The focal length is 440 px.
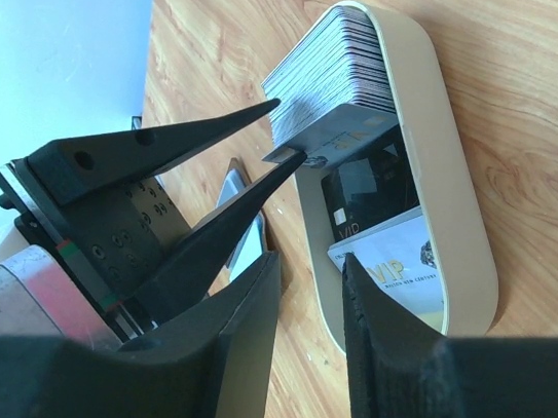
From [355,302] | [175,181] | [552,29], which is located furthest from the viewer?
[175,181]

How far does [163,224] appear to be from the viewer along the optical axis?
22.0cm

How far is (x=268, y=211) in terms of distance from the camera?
41.4 cm

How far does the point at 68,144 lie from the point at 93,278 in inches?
1.91

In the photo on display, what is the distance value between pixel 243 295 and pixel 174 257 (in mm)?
86

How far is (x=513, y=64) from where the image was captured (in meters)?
0.187

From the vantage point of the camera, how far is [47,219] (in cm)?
16.6

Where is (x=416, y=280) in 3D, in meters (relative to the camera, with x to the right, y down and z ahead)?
(0.071, 0.037, 0.223)

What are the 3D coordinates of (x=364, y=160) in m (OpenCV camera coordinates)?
(0.048, -0.027, 0.245)

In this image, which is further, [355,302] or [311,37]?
[311,37]

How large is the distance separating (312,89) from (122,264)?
122 millimetres

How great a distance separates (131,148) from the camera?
0.185 metres

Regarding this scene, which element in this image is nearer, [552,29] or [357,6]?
[552,29]

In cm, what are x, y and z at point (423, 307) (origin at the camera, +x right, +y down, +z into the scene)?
(7.7, 5.2, 22.8)

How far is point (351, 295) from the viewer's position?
102mm

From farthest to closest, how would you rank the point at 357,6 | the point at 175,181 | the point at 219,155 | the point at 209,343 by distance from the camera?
the point at 175,181, the point at 219,155, the point at 357,6, the point at 209,343

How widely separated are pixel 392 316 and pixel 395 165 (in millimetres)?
151

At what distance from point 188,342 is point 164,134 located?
0.138 m

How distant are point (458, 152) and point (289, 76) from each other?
10.1cm

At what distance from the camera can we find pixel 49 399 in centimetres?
3.5

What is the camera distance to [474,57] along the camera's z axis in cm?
20.5

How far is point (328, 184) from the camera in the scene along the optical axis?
27.5cm
